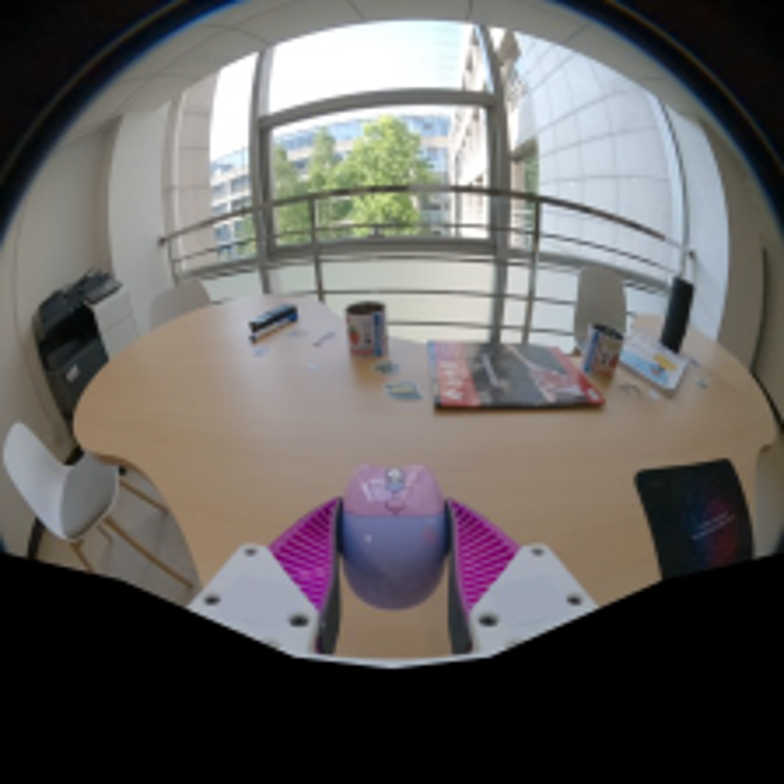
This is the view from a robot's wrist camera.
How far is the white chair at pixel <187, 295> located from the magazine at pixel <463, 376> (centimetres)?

141.9

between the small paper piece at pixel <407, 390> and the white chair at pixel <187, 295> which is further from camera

white chair

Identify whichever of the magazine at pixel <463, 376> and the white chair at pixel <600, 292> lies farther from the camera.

white chair

